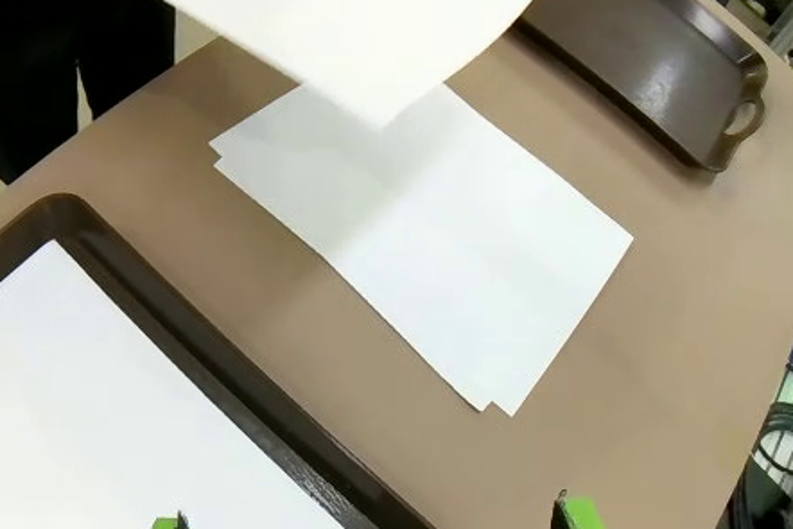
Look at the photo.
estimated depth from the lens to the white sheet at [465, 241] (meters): 0.50
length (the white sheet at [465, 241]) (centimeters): 31
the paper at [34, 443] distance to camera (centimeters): 39
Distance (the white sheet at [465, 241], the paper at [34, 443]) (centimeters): 35
